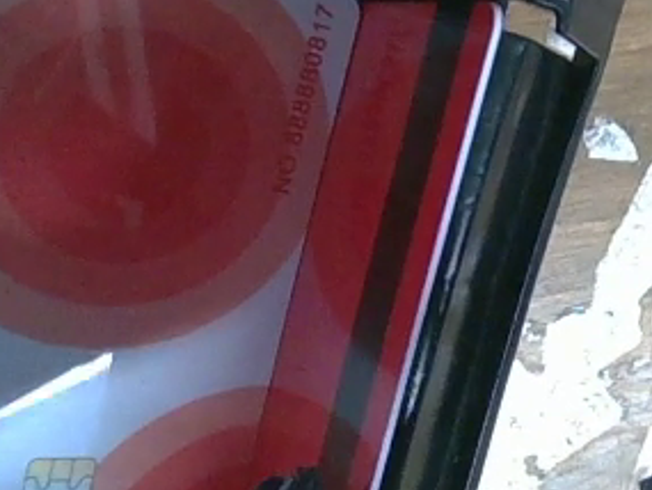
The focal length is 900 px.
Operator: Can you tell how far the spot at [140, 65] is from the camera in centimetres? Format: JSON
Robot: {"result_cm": 10.7}
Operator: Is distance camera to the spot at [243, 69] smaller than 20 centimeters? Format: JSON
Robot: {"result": true}
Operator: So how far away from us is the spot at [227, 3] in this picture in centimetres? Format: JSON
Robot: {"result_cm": 10.8}
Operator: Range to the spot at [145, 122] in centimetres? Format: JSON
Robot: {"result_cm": 10.9}
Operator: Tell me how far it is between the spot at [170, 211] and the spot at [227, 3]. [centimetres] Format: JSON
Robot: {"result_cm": 2.6}
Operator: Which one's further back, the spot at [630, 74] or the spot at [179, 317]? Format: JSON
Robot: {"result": "spot at [630, 74]"}
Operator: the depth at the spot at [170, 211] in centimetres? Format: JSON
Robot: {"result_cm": 11.3}
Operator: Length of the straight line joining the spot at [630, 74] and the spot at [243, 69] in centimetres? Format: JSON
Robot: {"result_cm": 6.9}
